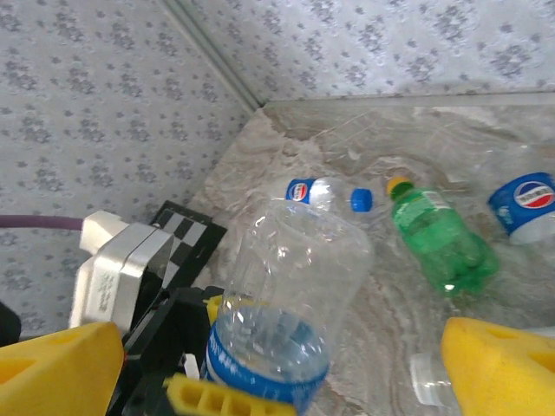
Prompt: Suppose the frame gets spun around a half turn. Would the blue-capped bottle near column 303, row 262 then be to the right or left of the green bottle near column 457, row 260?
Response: Right.

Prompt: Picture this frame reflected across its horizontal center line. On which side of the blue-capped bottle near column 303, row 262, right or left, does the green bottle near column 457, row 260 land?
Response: Right.

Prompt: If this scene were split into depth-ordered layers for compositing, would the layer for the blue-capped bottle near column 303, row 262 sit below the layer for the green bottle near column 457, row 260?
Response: No.

